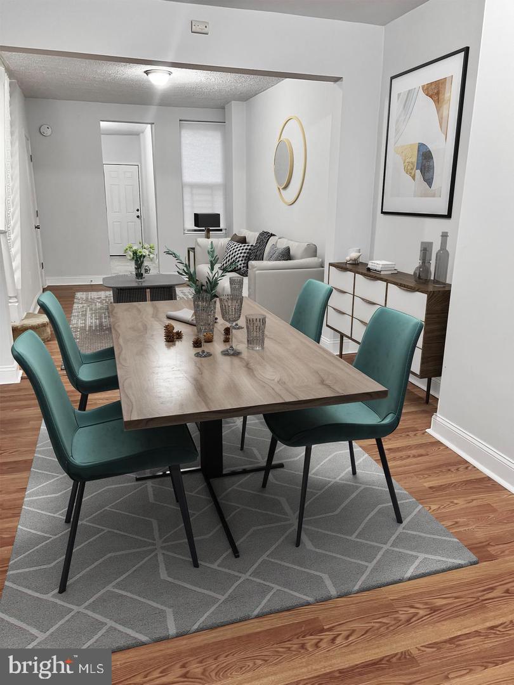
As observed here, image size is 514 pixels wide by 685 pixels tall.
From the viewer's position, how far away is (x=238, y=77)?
608 cm

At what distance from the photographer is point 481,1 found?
3041 mm

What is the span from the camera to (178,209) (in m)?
8.44

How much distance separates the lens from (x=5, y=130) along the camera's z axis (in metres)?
4.99

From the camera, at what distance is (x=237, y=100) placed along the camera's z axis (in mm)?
7688

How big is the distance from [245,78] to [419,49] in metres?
2.94

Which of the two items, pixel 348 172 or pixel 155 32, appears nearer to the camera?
pixel 155 32

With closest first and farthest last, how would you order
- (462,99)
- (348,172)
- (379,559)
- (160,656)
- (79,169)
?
(160,656) < (379,559) < (462,99) < (348,172) < (79,169)

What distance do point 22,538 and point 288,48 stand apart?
3699 millimetres

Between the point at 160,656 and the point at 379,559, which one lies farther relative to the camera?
the point at 379,559

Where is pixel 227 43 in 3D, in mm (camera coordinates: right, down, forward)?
(-214, -2172, 3666)

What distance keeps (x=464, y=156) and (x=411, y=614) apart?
2.77 meters

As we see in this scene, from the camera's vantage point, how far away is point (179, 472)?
1.84 meters

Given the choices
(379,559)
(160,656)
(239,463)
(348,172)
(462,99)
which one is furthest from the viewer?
(348,172)

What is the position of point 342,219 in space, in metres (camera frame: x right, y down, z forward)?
(0.76, -1.08, 4.45)

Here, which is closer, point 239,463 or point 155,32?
point 239,463

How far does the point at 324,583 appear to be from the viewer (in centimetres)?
187

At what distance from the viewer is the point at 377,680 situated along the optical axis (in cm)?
150

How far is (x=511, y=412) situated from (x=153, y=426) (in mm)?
1818

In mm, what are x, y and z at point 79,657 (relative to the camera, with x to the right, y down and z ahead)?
(-545, 969, 1553)

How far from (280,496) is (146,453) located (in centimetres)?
87

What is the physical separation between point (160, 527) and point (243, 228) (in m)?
6.68

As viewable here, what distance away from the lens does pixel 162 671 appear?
59.9 inches
